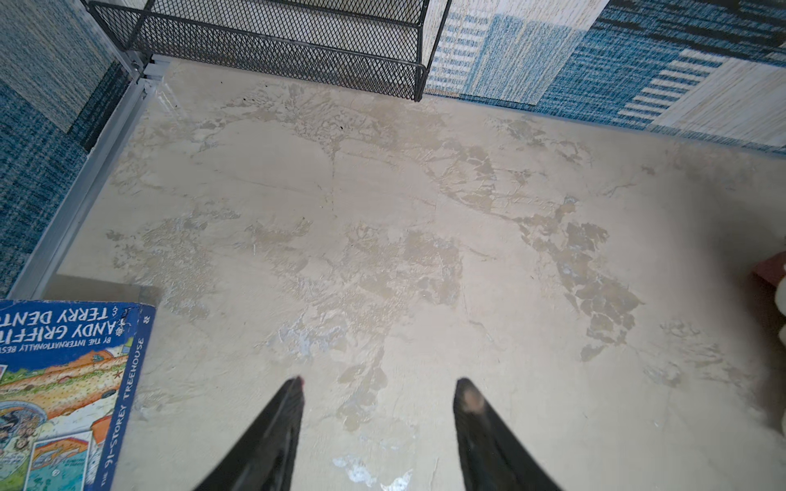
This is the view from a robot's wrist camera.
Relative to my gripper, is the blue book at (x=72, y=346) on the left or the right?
Should be left.
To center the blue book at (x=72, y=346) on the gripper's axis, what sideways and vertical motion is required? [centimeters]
Shift 25.8 cm left and 9.7 cm down.
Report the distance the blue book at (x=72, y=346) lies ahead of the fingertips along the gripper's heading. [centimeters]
Around 11.3 cm forward.
